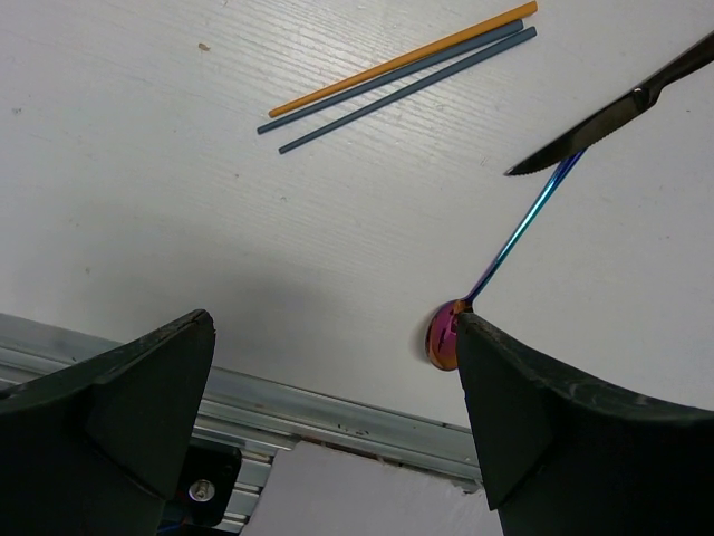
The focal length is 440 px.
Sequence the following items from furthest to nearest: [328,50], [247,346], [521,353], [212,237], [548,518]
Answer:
[247,346] > [212,237] > [328,50] > [521,353] > [548,518]

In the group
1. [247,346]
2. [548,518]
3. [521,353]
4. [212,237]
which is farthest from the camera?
[247,346]

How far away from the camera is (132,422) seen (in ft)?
0.313

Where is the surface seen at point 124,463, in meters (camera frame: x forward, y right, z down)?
(0.093, -0.048, 0.041)

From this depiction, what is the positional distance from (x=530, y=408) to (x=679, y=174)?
13.46 inches

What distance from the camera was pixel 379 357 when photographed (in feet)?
1.108

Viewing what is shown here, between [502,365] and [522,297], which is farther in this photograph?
[522,297]

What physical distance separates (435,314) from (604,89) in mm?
200

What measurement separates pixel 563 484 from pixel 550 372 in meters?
0.023

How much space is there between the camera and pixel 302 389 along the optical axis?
0.338 metres

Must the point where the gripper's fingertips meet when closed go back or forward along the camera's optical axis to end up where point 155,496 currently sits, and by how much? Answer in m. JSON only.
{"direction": "back", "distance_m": 0.042}

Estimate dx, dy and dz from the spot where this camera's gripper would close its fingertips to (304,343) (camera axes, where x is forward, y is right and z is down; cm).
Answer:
(17.8, -2.8, 3.6)

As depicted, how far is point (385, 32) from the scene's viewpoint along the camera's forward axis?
28.1cm

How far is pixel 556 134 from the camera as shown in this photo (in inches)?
12.26

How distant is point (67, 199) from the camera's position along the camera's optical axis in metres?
0.283

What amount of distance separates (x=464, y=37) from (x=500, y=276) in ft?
0.555

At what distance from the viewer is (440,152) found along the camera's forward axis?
305mm

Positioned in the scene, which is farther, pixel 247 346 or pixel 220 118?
pixel 247 346

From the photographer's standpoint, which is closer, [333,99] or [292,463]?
[333,99]

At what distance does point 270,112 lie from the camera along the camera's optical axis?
0.283 metres

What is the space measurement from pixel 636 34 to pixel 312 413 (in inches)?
14.31

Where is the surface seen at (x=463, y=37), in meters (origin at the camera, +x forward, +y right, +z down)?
(0.286, 0.076, -0.155)

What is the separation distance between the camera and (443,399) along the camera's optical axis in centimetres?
35.4

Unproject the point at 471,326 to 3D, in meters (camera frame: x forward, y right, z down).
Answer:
(0.130, 0.036, 0.016)

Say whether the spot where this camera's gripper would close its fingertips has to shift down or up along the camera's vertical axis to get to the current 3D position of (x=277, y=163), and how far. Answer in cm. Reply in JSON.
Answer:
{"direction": "up", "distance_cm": 8.9}

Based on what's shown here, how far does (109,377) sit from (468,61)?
290mm

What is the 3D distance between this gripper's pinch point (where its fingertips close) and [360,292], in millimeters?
174
